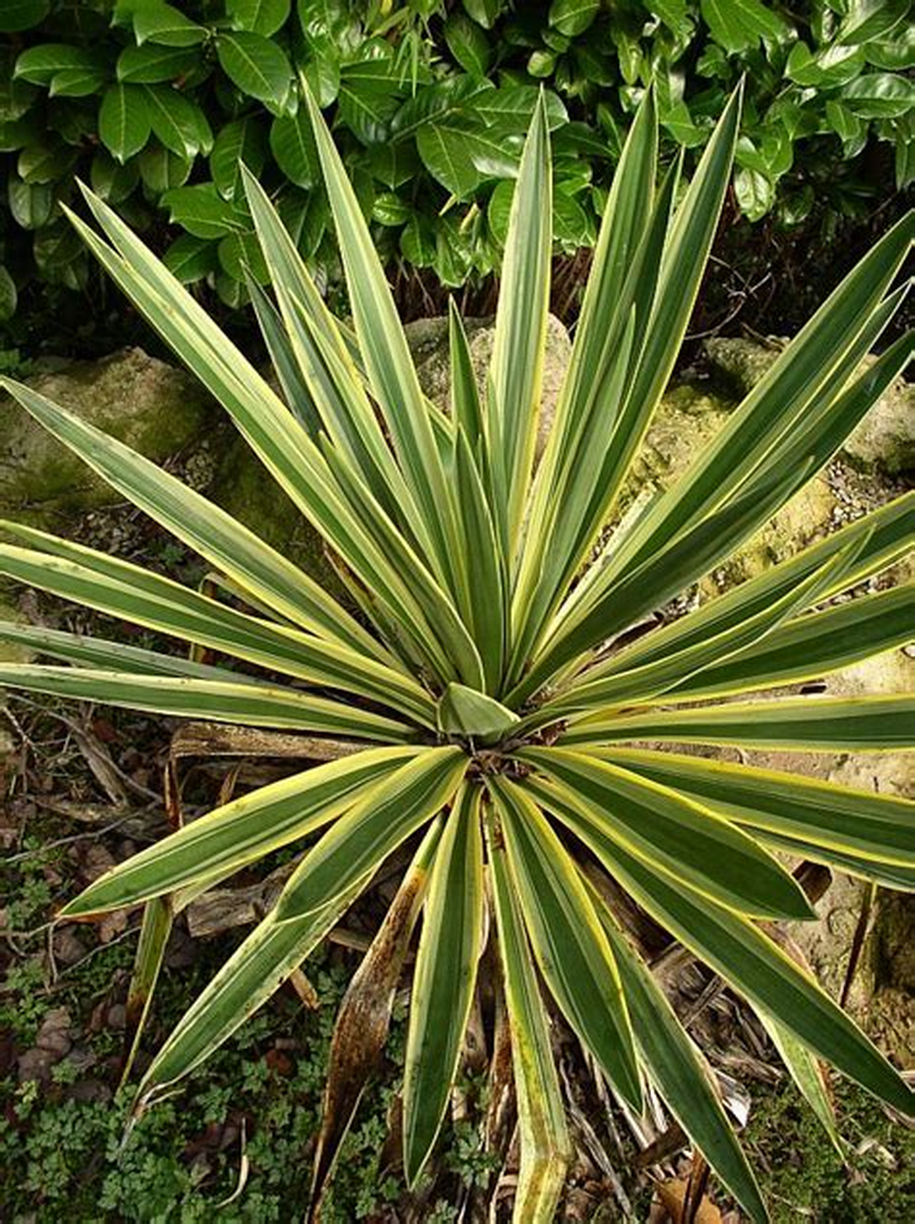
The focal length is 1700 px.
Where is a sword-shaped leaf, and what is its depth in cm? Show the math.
Position in the image: (522, 329)
Edge pixels: (510, 556), (541, 97)
Apparent size = √((541 − 510)² + (556 − 97)²) = 460 px
Real size ≈ 41.0 cm
Depth = focal length × real size / apparent size = 1700 × 41.0 / 460 = 151.5 cm
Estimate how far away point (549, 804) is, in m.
1.422
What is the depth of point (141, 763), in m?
1.723
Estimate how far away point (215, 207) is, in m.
1.781
